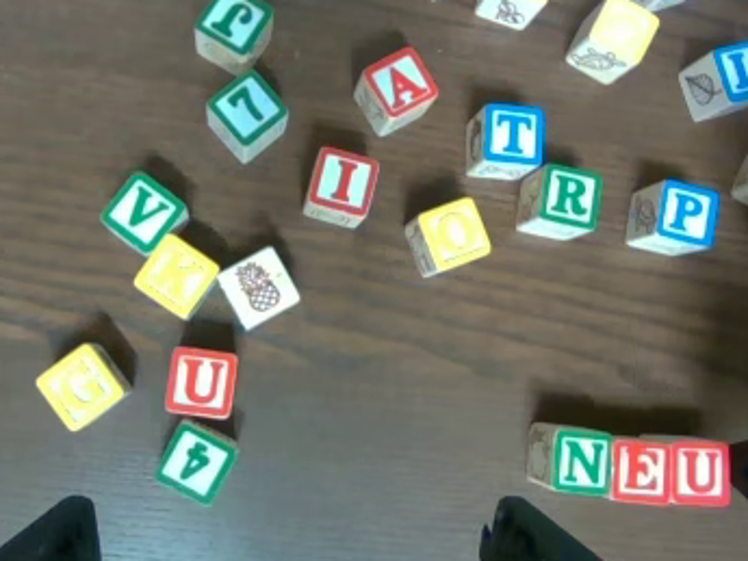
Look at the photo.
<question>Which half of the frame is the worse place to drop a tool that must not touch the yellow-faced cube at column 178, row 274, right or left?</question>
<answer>Left.</answer>
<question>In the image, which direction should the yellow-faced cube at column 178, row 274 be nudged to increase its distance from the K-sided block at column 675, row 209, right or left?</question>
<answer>Left.</answer>
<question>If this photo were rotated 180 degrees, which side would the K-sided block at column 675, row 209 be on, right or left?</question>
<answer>Left.</answer>
